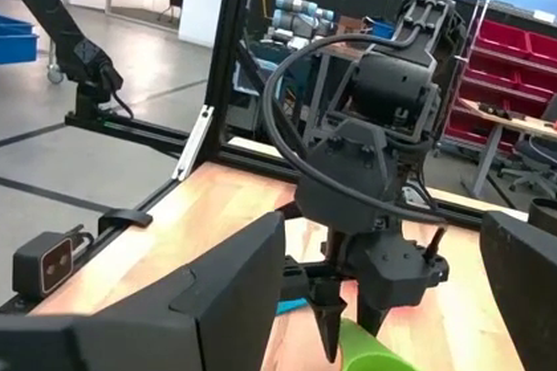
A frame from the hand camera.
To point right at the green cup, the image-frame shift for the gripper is down.
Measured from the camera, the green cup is 36.7 cm away.
